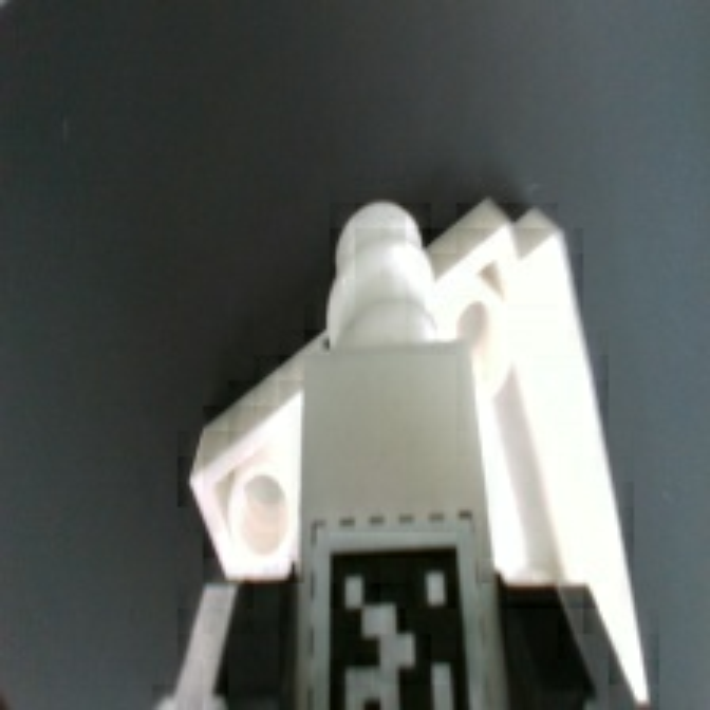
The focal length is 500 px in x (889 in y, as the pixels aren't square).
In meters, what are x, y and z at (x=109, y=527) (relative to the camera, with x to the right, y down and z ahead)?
(-0.136, 0.054, 0.273)

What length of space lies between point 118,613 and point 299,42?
203 millimetres

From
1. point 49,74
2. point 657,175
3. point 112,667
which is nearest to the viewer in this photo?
point 49,74

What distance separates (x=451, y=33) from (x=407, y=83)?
2.4cm

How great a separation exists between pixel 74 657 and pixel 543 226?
0.288 meters

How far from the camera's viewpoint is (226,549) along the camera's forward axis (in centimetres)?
24.7

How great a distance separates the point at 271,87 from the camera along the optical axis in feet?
0.770

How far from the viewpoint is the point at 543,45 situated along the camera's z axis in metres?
0.242

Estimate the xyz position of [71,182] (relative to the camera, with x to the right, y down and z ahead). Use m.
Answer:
(-0.136, -0.044, 0.236)

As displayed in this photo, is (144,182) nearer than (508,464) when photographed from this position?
Yes

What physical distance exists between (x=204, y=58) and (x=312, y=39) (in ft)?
0.162

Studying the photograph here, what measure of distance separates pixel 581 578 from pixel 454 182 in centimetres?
13.7

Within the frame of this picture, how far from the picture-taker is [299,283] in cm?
25.3

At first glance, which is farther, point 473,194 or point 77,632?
point 77,632

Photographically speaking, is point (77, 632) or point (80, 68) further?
point (77, 632)

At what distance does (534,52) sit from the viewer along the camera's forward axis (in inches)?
9.53

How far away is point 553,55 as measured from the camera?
24.3 centimetres

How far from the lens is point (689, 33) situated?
24.4 centimetres

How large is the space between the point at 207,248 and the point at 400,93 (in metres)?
0.104

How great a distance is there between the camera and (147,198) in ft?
0.788

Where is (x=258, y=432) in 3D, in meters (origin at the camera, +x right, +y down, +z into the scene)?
(-0.049, 0.022, 0.239)

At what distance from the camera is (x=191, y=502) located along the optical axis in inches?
10.76

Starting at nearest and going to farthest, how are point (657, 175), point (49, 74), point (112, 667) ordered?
point (49, 74), point (657, 175), point (112, 667)
